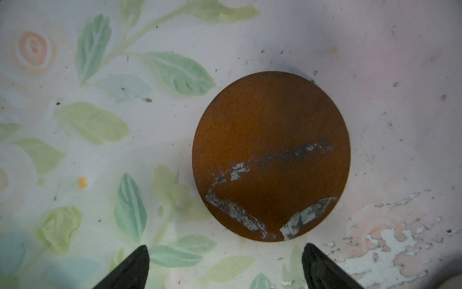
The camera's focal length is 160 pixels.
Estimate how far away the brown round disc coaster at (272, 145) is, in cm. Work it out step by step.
Actual size ≈ 11.3 cm
Opposite edges: (193, 144), (349, 168)
Size in the image = √((349 − 193)² + (168 − 144)²) = 158 px
Distance = focal length × actual size ÷ size in the image = 160 × 11.3 ÷ 158 = 11.4 cm
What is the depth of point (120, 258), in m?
0.122
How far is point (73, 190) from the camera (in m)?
0.120
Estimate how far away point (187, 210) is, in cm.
12.1
